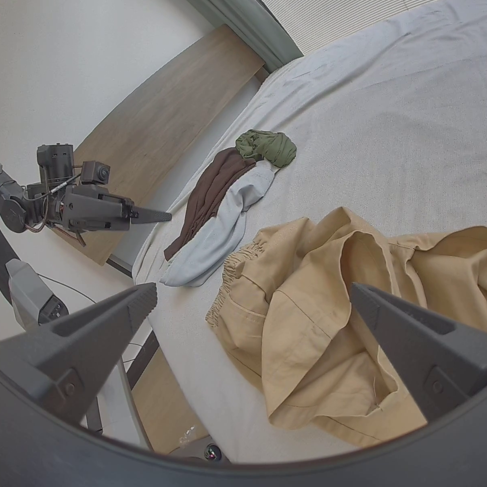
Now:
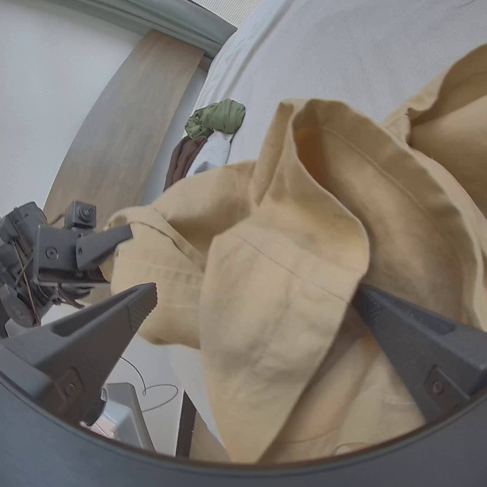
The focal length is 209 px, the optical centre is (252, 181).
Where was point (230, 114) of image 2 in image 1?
[283, 151]
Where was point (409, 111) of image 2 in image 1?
[416, 247]
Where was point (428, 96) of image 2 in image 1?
[430, 243]
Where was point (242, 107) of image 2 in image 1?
[295, 148]
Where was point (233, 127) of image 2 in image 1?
[282, 163]
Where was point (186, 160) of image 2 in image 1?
[232, 174]
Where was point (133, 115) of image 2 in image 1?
[183, 100]
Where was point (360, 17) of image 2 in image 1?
[419, 133]
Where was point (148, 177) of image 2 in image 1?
[177, 162]
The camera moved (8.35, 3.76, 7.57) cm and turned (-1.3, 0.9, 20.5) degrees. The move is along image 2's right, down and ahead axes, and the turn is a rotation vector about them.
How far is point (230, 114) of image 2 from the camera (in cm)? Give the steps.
Match in image 1: (283, 151)
Lens distortion: small
Without the rotation = (283, 151) rotated by (1.3, -0.9, -20.5) degrees = (267, 138)
Disparity in x = 267 - 230 = 37 px
Pixels from centre = 267 - 252 = 15 px
Depth = (focal length × move right - pixels from centre × move ahead) / disparity = (209 × 8.35 - 15 × 7.57) / 37 = (1745.15 - 113.55) / 37 = 1631.6 / 37 = 44.1 cm
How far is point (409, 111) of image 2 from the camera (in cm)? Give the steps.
Match in image 1: (416, 247)
Lens distortion: too large to triangulate
Depth by eye ≈ 9.2 cm
